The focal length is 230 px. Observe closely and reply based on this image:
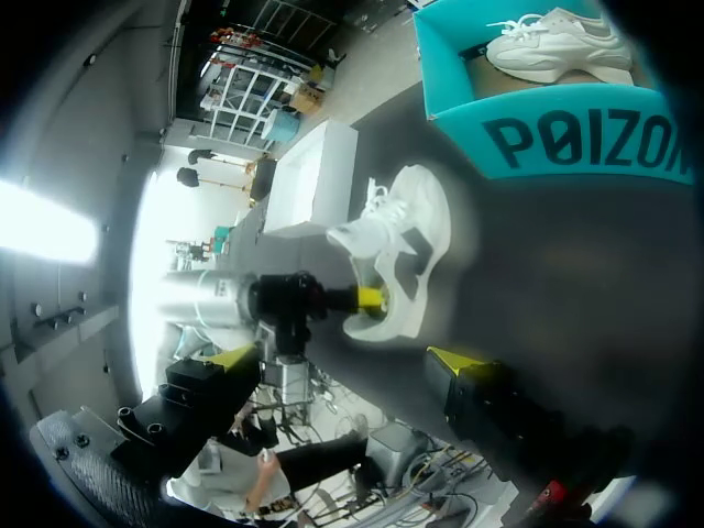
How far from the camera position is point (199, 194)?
3.784 metres

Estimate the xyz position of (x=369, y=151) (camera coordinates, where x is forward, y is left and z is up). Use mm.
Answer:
(518, -59, 279)

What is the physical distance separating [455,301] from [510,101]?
273 millimetres

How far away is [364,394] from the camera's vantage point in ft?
1.453

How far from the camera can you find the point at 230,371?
81mm

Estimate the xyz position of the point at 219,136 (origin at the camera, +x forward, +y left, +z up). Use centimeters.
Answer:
(379.9, 261.9, 268.3)

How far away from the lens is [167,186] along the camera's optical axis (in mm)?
3397

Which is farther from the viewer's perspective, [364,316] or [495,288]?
[364,316]

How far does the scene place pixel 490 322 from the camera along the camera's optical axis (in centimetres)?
26.3

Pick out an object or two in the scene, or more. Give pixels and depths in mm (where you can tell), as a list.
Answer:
- teal shoebox [572,138]
- white shoe [406,242]: 321 mm
- white box [312,180]

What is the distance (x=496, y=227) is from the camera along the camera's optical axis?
26.8cm

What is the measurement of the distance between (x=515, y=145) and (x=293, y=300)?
33.9 centimetres

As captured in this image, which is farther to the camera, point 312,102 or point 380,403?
point 312,102

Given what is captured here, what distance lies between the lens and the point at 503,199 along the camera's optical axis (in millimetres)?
260

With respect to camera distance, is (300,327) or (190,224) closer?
(300,327)

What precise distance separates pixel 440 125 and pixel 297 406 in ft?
8.531

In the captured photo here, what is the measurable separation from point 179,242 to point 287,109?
3.185m

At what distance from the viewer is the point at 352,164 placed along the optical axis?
21.93 inches
